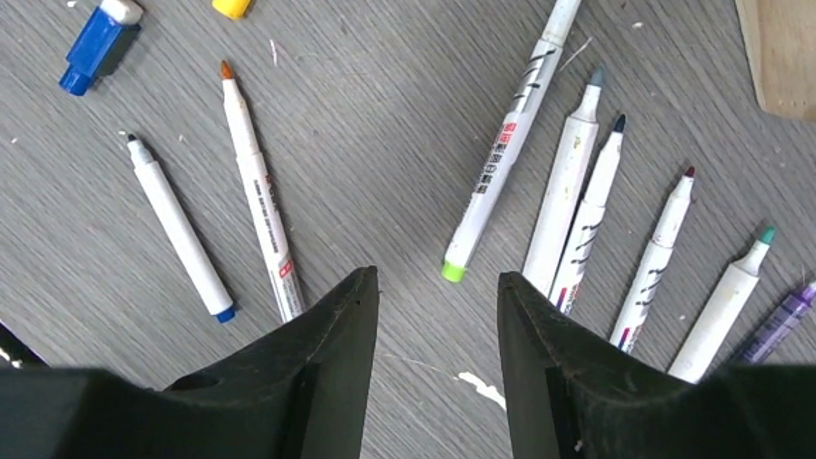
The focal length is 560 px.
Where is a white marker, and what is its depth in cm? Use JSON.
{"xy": [148, 173], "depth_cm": 21.7}
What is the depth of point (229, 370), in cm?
7.9
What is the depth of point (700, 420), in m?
0.039
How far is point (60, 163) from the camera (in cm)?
22.3
